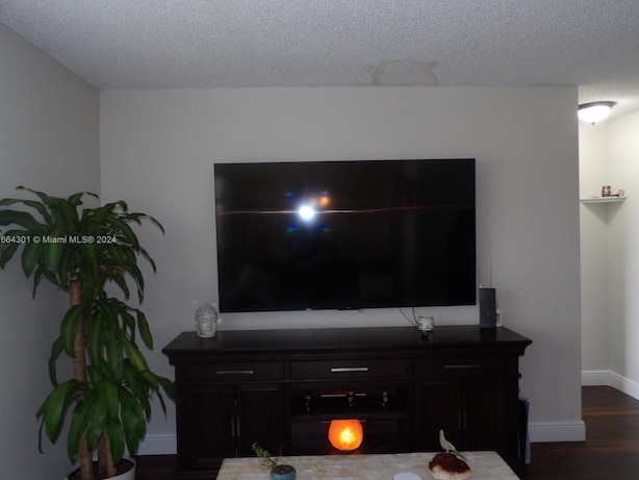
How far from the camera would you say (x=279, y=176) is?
3.04 metres

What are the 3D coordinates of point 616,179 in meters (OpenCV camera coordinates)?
(2.74, -0.56, 4.18)

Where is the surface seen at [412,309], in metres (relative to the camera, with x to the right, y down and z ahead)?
(0.66, 0.49, 3.20)

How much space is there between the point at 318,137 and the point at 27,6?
70.2 inches

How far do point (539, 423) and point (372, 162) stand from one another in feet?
7.29

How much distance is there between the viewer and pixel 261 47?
2.49 m

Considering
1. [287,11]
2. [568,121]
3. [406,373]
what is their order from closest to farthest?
[287,11] < [406,373] < [568,121]

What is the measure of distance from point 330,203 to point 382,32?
1118 mm

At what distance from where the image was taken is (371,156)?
319cm

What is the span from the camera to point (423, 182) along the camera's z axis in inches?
121

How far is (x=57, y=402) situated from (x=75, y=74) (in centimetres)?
198

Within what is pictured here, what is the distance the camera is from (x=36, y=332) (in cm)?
245

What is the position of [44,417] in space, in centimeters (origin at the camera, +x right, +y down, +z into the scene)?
(-128, 82, 208)

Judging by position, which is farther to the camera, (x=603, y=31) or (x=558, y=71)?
(x=558, y=71)

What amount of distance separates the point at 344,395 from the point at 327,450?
345 mm

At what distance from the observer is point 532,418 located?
10.7ft

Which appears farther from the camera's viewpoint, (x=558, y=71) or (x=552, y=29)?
(x=558, y=71)

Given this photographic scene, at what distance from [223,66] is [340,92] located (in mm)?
857

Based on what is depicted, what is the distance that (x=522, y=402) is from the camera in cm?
291

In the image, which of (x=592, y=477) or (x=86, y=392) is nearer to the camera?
(x=86, y=392)

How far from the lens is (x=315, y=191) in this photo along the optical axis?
3049 mm

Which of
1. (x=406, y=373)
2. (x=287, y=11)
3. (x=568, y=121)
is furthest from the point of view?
(x=568, y=121)

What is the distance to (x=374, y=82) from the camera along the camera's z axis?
3.10 metres
